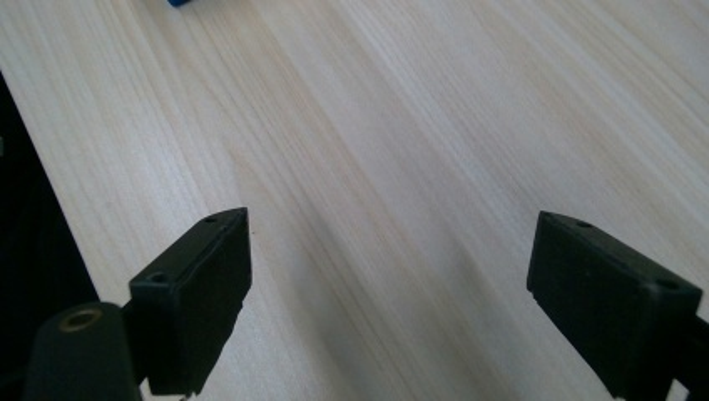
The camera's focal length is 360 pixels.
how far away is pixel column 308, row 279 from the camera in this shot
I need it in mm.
132 millimeters
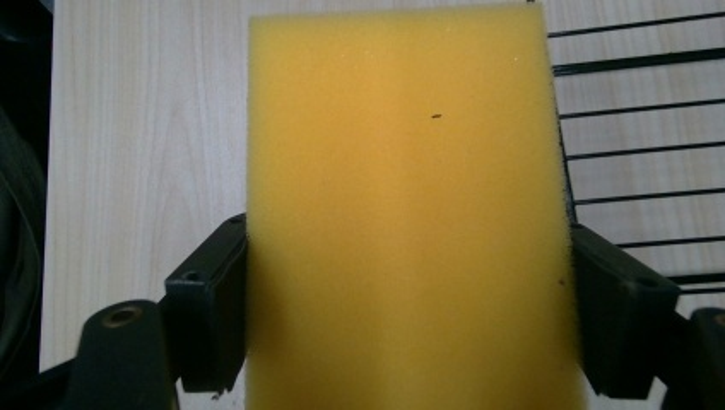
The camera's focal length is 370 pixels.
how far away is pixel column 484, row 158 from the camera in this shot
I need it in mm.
77 millimeters
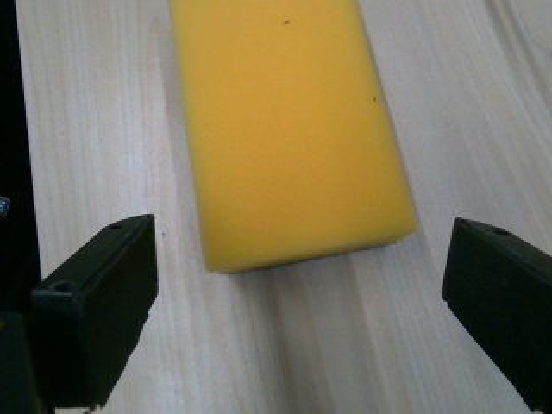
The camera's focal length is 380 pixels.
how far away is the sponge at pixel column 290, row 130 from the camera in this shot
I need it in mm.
128 millimeters
